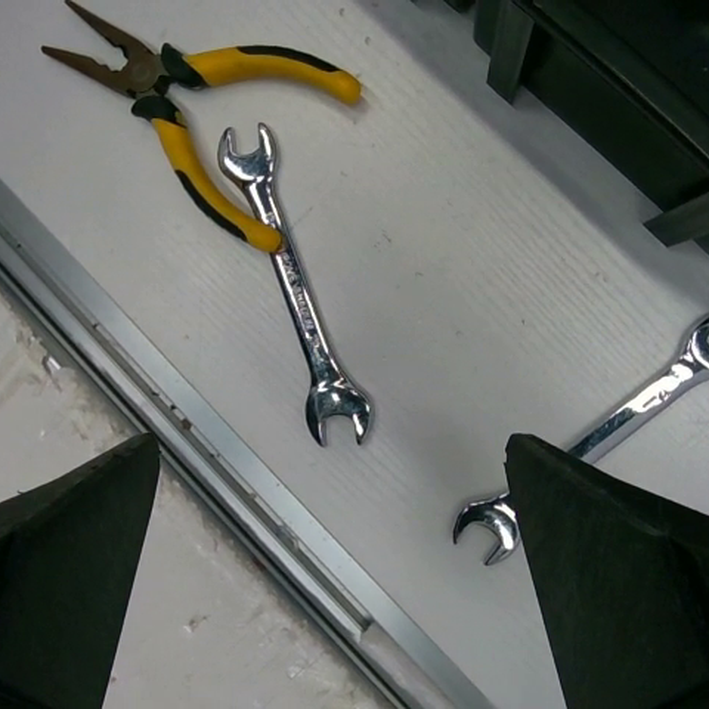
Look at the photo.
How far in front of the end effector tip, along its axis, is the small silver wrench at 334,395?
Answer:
8.4 centimeters.
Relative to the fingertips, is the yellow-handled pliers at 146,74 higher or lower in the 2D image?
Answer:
Higher.
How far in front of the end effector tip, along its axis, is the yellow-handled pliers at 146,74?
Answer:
19.6 centimeters.
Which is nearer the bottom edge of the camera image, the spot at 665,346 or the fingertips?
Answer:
The fingertips.
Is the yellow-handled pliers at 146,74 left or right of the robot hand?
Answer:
Left.
